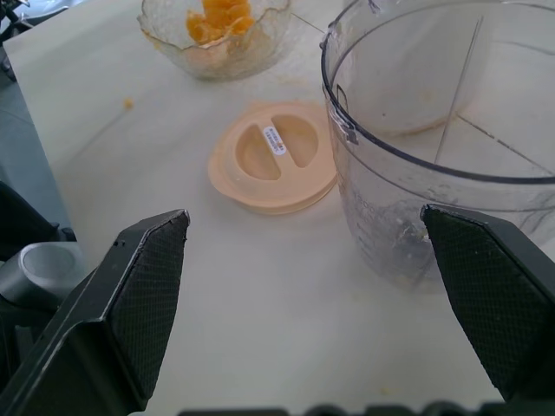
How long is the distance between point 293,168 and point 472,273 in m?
0.23

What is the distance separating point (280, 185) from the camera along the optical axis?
0.30 metres

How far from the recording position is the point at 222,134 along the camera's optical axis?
1.222 feet

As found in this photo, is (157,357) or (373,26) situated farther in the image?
(373,26)

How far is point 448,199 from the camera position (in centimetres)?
11.1

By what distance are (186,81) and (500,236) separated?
0.43 metres

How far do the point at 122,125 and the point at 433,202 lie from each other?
0.40m

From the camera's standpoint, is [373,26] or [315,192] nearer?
[373,26]

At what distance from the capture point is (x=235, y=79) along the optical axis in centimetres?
41.8

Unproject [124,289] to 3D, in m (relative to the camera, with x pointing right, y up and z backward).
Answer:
(-0.027, -0.015, -0.061)

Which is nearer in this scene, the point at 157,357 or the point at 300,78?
the point at 157,357

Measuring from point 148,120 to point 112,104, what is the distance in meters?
0.07

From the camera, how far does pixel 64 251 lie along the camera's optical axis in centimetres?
45.0

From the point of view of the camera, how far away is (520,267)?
63 millimetres

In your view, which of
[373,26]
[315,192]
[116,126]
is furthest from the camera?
[116,126]

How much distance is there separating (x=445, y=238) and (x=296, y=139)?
25.1cm

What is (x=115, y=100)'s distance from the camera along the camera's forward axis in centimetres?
44.5

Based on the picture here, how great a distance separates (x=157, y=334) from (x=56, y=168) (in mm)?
416

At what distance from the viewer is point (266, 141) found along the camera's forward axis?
1.045 feet

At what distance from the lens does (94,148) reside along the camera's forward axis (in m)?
0.41

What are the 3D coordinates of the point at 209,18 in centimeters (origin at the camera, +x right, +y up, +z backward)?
(-8.4, 24.9, -44.5)

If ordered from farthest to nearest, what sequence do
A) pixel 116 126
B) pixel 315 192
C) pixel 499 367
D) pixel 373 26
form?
pixel 116 126 > pixel 315 192 > pixel 373 26 > pixel 499 367

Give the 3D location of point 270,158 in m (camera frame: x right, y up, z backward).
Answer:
(-0.003, 0.047, -0.322)
